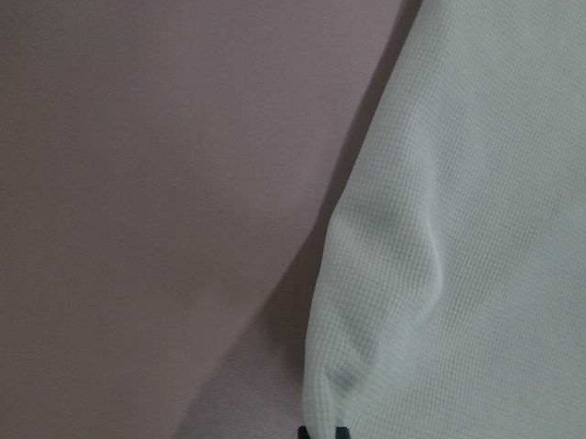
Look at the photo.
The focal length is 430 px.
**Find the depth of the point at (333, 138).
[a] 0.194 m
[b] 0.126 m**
a

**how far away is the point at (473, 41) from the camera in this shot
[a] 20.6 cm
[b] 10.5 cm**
a

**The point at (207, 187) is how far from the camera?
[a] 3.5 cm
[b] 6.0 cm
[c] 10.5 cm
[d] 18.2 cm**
d

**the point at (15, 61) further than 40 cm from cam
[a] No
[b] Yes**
a

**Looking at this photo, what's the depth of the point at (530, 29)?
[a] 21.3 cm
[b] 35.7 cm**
a

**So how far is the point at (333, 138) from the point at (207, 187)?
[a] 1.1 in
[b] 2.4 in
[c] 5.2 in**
b

